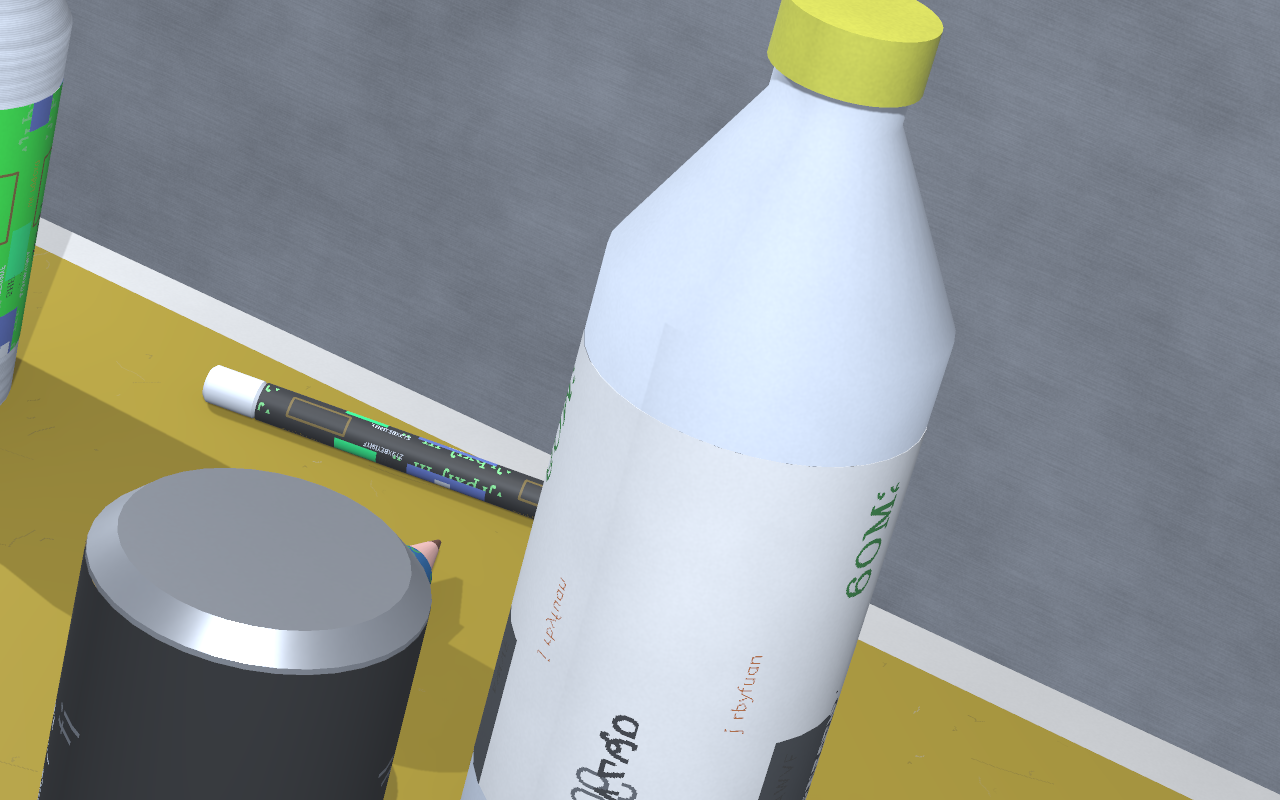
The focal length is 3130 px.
measured depth of the bottle near column 733, row 443 = 22.8 in
the spot at column 679, row 729 camera range = 23.9 in
viewer distance to the spot at column 11, row 235 = 28.6 in
the spot at column 854, row 645 z distance from camera = 24.6 in
